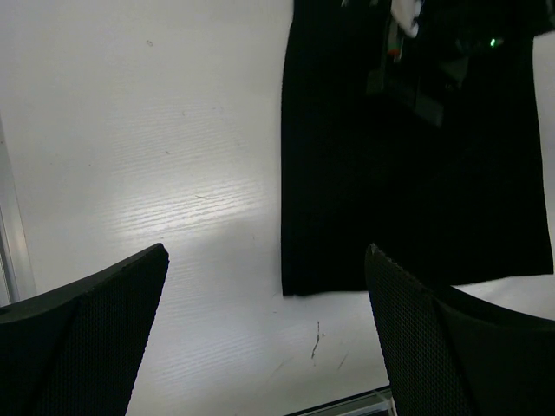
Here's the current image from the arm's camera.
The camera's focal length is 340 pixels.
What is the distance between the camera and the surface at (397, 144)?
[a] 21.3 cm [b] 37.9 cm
[b] 37.9 cm
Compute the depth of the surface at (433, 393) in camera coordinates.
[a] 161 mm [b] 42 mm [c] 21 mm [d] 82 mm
[d] 82 mm
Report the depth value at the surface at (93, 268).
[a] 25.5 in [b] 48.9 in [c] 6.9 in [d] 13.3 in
[d] 13.3 in
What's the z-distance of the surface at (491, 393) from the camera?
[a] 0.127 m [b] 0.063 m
[b] 0.063 m
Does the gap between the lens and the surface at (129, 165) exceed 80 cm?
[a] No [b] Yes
[a] No
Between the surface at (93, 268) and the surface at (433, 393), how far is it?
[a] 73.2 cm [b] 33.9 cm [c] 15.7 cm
[b] 33.9 cm
